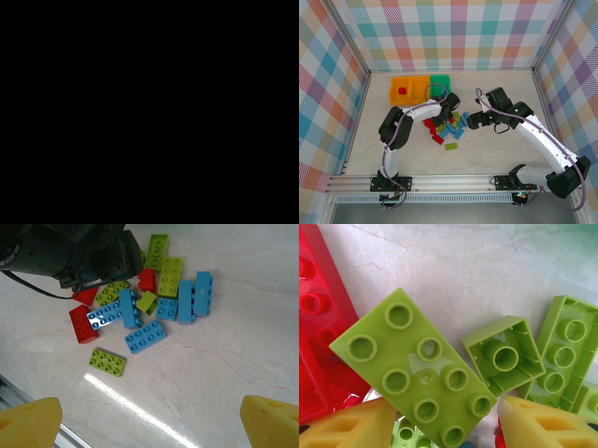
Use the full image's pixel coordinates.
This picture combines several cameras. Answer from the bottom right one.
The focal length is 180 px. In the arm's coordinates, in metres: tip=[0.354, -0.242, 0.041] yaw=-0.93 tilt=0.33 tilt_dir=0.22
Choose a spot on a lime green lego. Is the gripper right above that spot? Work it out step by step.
Lime green lego: pixel (418, 373)
Where the gripper would land: (447, 406)
Error right in the picture ≈ -0.014 m
Error up in the picture ≈ 0.025 m
Picture right, in the arm's axes = (cos(yaw), sin(yaw)) = (cos(-0.93), sin(-0.93)) = (0.598, -0.802)
Picture up, in the arm's axes = (-sin(yaw), cos(yaw)) = (0.802, 0.598)
Move = error right * picture right + error up * picture up = -0.014 * (0.598, -0.802) + 0.025 * (0.802, 0.598) = (0.012, 0.026) m
Target = tip + move = (0.354, -0.242) + (0.012, 0.026) = (0.366, -0.216) m
Length of the move = sqrt(0.012^2 + 0.026^2) = 0.029 m
Lined up (within 0.02 m)? 0.029 >= 0.02, so no
